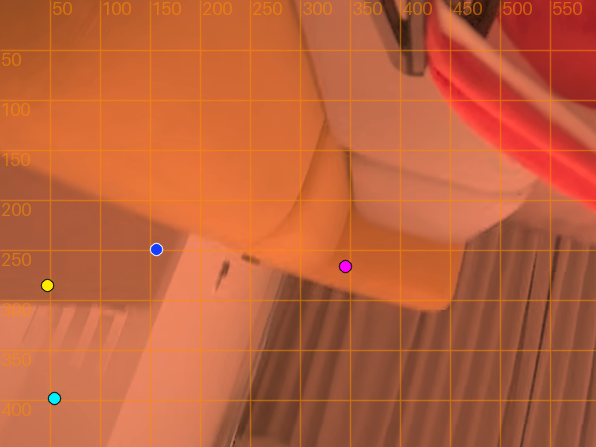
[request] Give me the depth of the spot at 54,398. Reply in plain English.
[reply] The z-distance from the camera to the spot at 54,398 is 6.1 feet.
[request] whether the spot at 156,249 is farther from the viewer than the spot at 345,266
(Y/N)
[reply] N.
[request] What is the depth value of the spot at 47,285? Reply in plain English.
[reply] Looking through the camera, the spot at 47,285 is about 4.2 feet away.
